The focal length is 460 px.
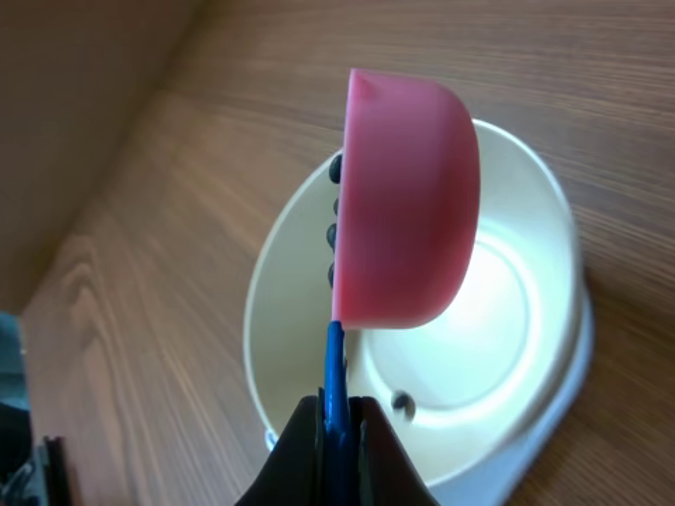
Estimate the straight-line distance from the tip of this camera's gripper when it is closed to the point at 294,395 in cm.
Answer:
14.6

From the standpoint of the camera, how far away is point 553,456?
223mm

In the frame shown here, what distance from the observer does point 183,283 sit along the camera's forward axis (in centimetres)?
50.8

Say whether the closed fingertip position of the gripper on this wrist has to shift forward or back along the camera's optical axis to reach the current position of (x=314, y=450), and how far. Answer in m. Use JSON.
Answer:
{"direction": "back", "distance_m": 0.026}

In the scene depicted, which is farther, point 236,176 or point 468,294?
point 236,176

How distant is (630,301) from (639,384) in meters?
0.040

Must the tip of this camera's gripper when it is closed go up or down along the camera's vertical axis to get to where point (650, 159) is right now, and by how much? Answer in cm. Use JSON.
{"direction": "up", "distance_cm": 8.5}

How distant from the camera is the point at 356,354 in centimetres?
27.1

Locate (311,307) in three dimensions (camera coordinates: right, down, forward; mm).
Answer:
(-15, 32, 272)

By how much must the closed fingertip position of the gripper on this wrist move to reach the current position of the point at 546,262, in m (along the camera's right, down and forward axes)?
(0.094, -0.031, 0.110)

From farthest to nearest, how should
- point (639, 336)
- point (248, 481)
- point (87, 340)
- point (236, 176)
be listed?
1. point (87, 340)
2. point (236, 176)
3. point (248, 481)
4. point (639, 336)

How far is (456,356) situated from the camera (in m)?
0.234

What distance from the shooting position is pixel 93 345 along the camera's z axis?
1.982 feet

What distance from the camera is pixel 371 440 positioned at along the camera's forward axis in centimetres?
7.1

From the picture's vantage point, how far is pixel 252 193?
48.3cm

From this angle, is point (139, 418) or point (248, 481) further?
point (139, 418)

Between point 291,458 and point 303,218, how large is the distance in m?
0.202

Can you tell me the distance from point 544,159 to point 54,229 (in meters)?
0.846

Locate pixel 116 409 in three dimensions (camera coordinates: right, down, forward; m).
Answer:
(-0.247, 0.175, 0.508)

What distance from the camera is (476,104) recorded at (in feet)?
1.089

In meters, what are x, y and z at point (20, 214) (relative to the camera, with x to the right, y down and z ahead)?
(-0.551, -0.067, 0.790)

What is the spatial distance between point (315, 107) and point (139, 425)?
1.222 ft

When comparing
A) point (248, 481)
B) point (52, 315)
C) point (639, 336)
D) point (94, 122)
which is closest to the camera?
point (639, 336)

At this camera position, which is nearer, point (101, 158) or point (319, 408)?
point (319, 408)

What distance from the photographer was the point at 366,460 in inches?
2.58

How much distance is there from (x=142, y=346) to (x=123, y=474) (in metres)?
0.132

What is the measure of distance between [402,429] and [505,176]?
0.435ft
